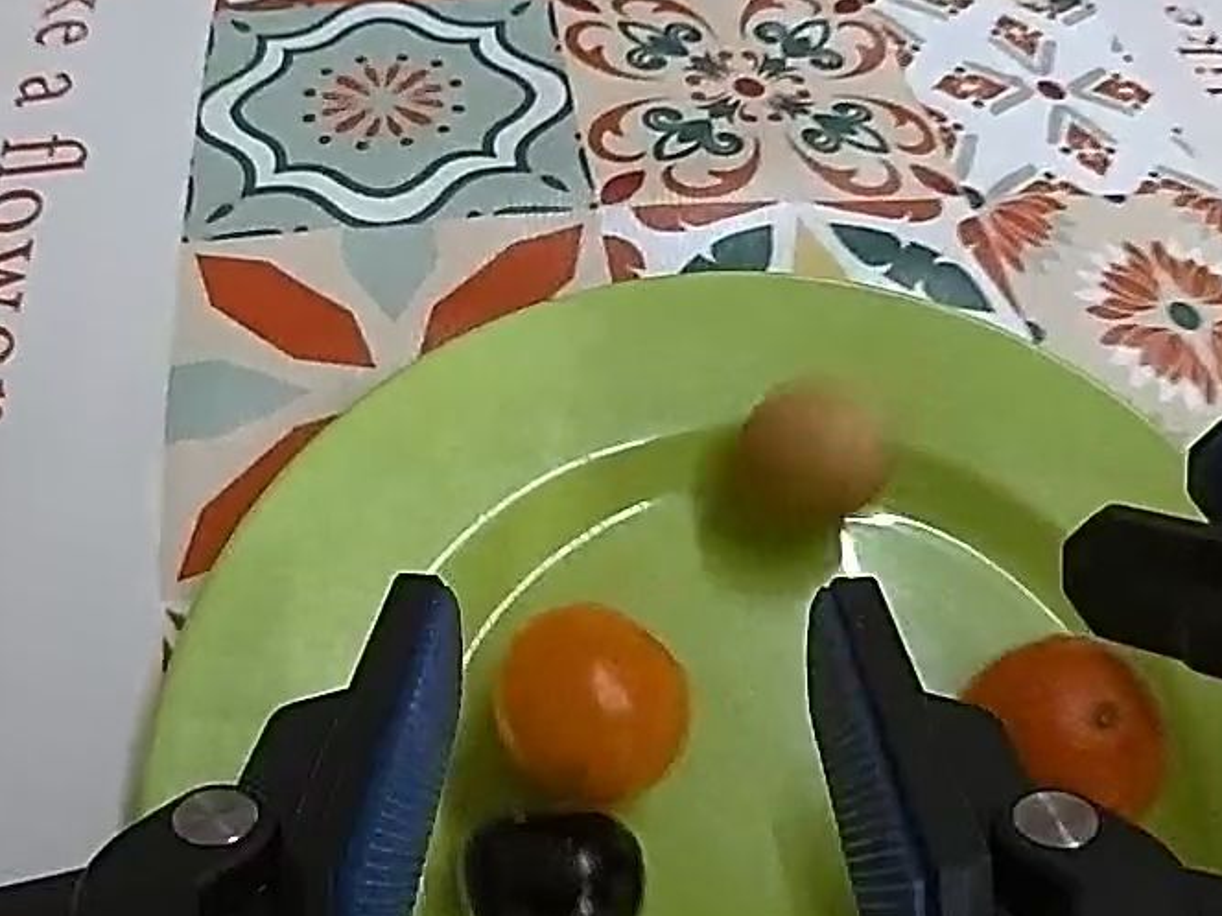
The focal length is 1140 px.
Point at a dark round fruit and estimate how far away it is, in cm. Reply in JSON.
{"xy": [552, 887], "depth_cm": 15.1}
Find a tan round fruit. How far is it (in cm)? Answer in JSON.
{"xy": [806, 452], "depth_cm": 20.6}
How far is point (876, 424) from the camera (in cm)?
21.2
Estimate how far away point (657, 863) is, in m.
0.17
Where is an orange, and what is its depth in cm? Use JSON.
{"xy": [587, 706], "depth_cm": 16.0}
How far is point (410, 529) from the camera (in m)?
0.20
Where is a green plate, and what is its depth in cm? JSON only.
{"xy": [317, 522], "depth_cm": 19.0}
